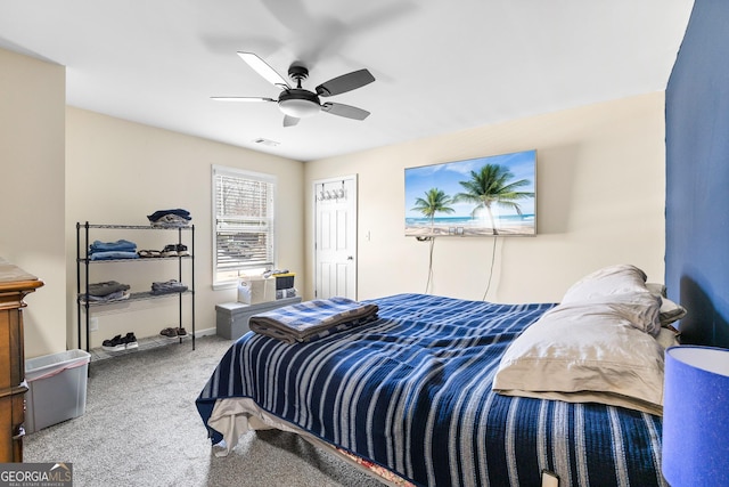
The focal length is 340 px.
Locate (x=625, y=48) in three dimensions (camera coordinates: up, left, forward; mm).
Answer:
(1291, -1733, 2275)

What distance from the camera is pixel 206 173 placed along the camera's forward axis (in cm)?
437

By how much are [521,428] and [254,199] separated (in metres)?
4.58

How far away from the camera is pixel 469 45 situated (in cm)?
225

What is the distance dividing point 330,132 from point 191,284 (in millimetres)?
2488

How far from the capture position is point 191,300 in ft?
13.7

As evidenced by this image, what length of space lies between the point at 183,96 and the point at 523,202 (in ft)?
11.1

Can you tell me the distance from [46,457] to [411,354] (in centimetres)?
211

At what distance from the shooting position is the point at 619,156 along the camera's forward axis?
3.12 m

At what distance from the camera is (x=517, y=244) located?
12.0ft

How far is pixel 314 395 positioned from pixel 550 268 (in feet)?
9.53

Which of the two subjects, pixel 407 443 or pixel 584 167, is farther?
pixel 584 167

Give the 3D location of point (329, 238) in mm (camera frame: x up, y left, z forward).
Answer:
(71, 539, 5324)

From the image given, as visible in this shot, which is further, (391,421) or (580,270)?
(580,270)

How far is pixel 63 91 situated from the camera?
253cm

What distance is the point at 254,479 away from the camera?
5.72 feet

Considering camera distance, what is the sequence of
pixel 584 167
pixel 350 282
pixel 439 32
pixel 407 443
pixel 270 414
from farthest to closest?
1. pixel 350 282
2. pixel 584 167
3. pixel 439 32
4. pixel 270 414
5. pixel 407 443

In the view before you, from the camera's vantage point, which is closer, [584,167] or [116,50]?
[116,50]

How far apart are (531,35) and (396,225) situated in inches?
108

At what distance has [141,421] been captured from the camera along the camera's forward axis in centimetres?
229

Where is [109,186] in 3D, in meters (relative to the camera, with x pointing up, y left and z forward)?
(0.59, 2.64, 3.55)

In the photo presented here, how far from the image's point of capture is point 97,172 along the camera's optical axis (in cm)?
347

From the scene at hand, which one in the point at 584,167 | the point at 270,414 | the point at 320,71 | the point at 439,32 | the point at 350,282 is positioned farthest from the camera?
the point at 350,282
